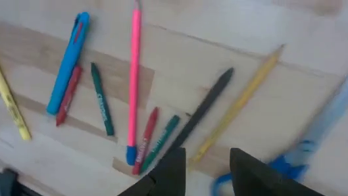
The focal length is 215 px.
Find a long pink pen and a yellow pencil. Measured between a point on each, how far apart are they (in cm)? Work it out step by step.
Long pink pen: at (134, 78), depth ≈ 23.5 cm
Yellow pencil: at (240, 104), depth ≈ 20.8 cm
Difference across the image ≈ 11.4 cm
Depth difference = 23.5 - 20.8 = 2.7 cm
Straight-line distance = √(difference across the image² + depth difference²) = √(11.4² + 2.7²) = 11.7 cm
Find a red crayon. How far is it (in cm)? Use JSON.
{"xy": [146, 137], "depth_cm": 24.5}
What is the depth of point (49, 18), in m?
0.257
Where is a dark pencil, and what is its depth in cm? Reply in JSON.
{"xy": [199, 119], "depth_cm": 22.2}
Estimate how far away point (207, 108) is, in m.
0.218
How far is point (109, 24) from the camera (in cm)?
23.5
